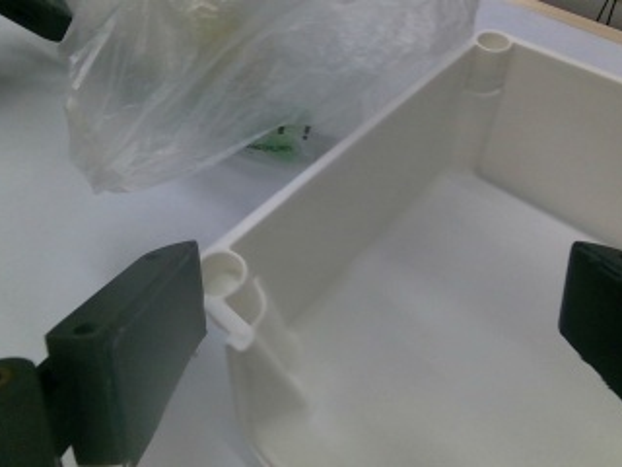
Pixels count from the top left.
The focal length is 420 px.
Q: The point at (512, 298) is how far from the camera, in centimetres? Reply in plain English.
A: From the lens, the point at (512, 298) is about 20.0 centimetres away.
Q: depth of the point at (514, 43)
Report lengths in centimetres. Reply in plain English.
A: The point at (514, 43) has a depth from the camera of 19.3 centimetres.
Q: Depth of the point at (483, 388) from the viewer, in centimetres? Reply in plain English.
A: Along the camera's viewing axis, the point at (483, 388) is 17.8 centimetres out.
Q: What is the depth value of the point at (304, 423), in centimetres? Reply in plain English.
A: From the viewpoint of this photo, the point at (304, 423) is 17.7 centimetres away.
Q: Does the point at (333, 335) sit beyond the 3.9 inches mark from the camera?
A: yes
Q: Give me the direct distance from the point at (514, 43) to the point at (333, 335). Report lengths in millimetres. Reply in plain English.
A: The point at (333, 335) lies at a distance from the point at (514, 43) of about 163 millimetres.
